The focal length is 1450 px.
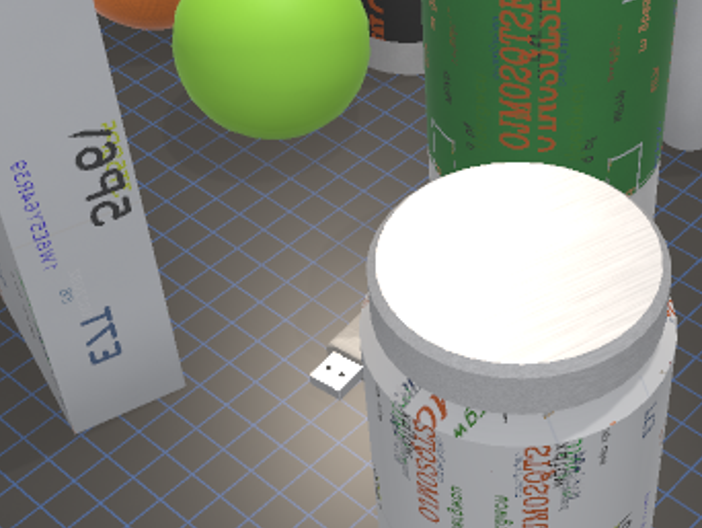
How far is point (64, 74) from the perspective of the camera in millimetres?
368

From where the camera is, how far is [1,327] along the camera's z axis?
1.587 feet

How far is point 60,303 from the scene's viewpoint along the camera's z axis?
0.413 meters

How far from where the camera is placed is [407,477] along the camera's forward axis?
31.7 cm

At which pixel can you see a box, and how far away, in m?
(7,68), 0.359 m

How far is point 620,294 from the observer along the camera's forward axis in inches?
11.48

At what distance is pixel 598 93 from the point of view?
1.351ft
